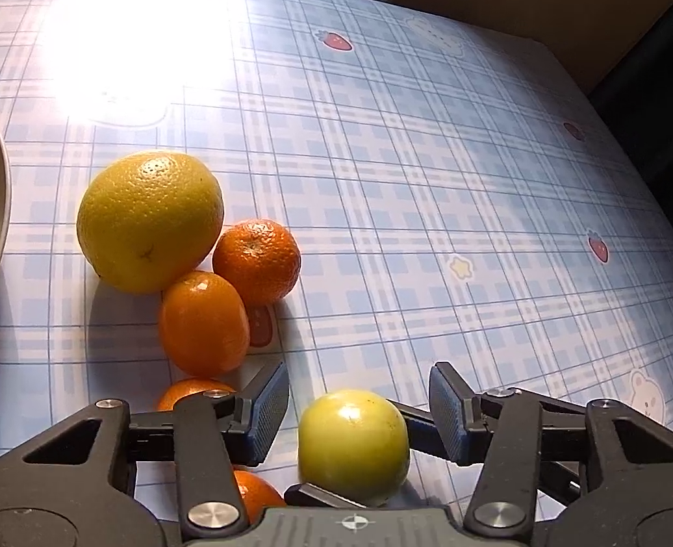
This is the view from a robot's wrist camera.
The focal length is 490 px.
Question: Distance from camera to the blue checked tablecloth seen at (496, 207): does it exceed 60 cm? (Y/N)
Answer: N

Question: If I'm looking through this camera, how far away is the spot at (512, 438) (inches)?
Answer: approx. 3.2 in

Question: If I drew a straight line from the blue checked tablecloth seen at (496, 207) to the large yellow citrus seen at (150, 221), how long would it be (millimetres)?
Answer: approx. 233 mm

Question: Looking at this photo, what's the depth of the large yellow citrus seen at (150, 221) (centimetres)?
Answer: approx. 15.4 cm

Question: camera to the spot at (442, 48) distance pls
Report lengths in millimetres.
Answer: approx. 409 mm

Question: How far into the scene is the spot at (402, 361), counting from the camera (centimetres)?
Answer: approx. 22.3 cm

